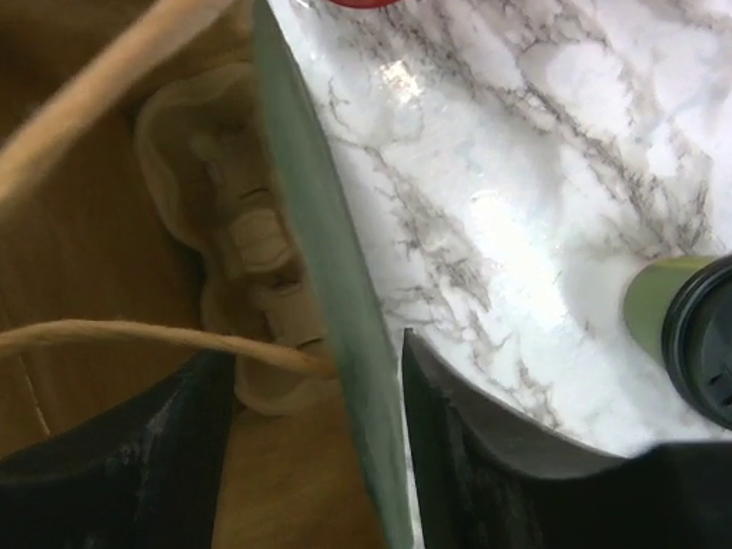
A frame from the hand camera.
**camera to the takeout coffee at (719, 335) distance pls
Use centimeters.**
Measured from the camera, the takeout coffee at (719, 335) is 25 cm away.

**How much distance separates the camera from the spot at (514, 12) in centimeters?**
As far as I can tell, the spot at (514, 12) is 36 cm from the camera.

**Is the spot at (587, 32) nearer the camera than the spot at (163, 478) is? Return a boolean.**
false

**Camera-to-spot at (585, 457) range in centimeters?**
Seen from the camera, the spot at (585, 457) lies at a depth of 8 cm.

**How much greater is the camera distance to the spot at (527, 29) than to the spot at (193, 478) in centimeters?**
Relative to the camera, the spot at (527, 29) is deeper than the spot at (193, 478) by 25 cm.

